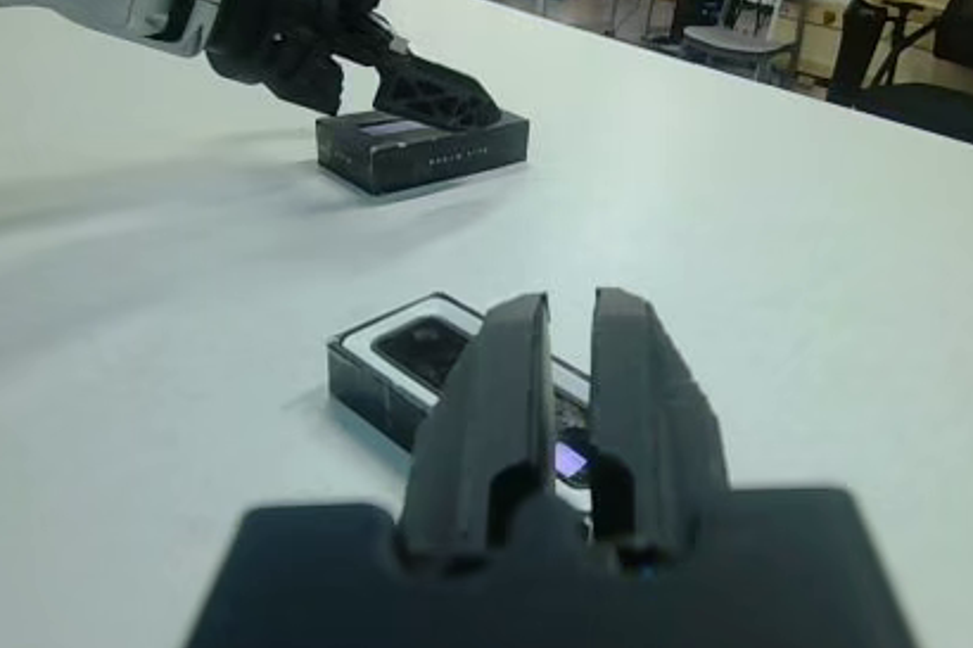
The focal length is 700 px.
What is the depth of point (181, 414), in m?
0.217
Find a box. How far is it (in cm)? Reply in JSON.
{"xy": [378, 153], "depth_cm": 36.8}
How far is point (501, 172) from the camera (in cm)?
43.8
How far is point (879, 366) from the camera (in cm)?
29.8
